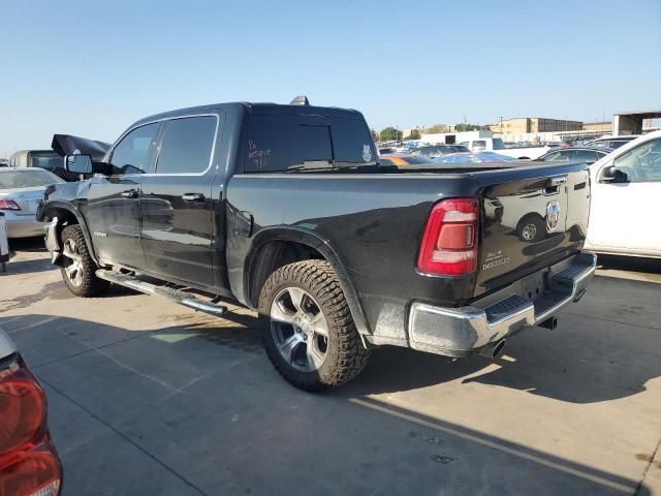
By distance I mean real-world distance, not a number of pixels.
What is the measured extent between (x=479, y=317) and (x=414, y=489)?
888 mm

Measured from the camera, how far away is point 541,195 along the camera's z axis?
10.6 feet

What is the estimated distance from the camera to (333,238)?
3.13 meters

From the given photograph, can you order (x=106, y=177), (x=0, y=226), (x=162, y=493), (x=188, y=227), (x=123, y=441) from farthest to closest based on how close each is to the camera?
(x=0, y=226)
(x=106, y=177)
(x=188, y=227)
(x=123, y=441)
(x=162, y=493)

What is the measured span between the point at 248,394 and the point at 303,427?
58 centimetres

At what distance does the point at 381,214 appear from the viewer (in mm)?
2895

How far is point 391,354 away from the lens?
4238 mm

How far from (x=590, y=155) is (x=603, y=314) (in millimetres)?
10057

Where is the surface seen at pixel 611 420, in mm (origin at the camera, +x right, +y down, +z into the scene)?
(1676, 1024, 3180)

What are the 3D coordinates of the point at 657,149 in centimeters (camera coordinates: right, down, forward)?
(374, -113, 611)

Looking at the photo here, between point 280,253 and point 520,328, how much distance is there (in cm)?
163

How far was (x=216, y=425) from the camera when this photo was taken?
3.20m

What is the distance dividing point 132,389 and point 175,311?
5.95 ft

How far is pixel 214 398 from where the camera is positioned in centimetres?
354

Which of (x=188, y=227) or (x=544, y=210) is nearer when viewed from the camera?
(x=544, y=210)

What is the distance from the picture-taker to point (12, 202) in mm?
9023

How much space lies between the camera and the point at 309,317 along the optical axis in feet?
11.6

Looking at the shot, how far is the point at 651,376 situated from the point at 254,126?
336 centimetres

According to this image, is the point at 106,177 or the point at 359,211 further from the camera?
the point at 106,177

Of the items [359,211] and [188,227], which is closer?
[359,211]

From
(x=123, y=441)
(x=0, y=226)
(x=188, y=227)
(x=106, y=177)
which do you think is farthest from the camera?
(x=0, y=226)

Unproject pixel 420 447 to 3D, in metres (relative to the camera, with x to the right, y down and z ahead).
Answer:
(0.49, 1.09, 2.92)

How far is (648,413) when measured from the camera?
325 cm
